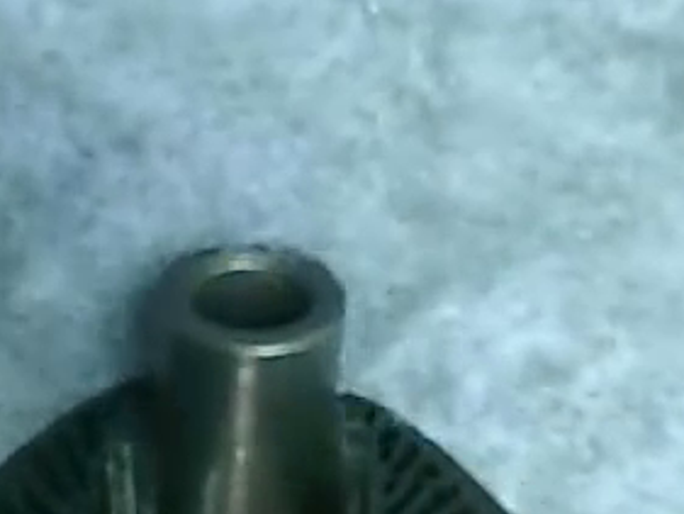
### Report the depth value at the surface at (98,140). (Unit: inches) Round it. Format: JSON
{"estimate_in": 4}

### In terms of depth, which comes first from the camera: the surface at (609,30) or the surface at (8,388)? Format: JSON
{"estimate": "surface at (609,30)"}

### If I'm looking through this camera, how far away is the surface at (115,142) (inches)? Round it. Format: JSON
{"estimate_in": 4}

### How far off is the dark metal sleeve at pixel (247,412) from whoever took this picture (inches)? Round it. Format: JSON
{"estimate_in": 4}

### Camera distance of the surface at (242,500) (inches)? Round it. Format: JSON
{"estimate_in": 4}

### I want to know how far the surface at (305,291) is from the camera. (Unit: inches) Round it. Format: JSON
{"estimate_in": 4}

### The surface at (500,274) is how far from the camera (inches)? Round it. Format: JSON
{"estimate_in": 4}

